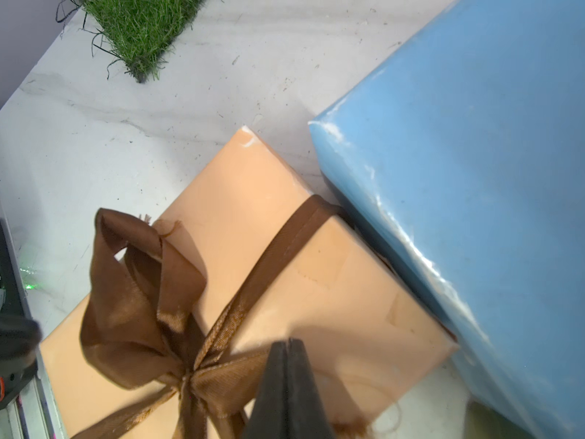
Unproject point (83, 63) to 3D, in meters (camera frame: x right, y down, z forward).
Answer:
(-0.264, -0.183, 0.296)

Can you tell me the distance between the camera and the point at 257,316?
0.10 metres

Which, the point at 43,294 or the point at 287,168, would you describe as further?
the point at 43,294

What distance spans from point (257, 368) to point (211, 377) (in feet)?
0.06

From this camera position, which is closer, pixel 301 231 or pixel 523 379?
pixel 523 379

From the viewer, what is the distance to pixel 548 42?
0.262 feet

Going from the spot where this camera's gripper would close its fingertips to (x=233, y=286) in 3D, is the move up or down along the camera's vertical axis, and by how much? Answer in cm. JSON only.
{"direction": "up", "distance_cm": 2.1}

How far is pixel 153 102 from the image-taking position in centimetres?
24.4

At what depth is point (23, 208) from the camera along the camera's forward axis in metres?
0.28

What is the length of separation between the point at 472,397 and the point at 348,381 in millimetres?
87

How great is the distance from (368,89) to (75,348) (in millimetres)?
182

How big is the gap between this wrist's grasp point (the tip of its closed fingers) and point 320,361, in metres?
0.01

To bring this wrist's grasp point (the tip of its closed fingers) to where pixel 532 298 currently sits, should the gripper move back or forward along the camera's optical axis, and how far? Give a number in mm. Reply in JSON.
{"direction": "back", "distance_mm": 26}

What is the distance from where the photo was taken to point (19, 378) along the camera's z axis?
0.710ft

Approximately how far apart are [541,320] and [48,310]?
0.35 meters

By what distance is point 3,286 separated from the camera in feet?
0.82

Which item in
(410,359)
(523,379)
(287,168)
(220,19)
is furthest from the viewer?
(220,19)

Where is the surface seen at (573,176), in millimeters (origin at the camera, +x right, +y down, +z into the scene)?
(80, -11, 72)

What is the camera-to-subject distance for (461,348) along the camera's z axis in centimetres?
9.6

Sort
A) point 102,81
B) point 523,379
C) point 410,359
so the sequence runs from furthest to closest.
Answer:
point 102,81 → point 410,359 → point 523,379

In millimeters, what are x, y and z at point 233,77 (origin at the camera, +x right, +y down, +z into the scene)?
(-53, -120, 219)

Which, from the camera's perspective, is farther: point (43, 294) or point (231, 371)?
point (43, 294)

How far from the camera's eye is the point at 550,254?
7.1 cm

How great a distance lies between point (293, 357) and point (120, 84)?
32.3 centimetres

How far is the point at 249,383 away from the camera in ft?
0.33

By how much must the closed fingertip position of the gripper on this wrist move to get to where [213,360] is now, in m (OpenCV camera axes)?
(-0.031, 0.007, 0.008)

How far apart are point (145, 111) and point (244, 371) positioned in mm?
254
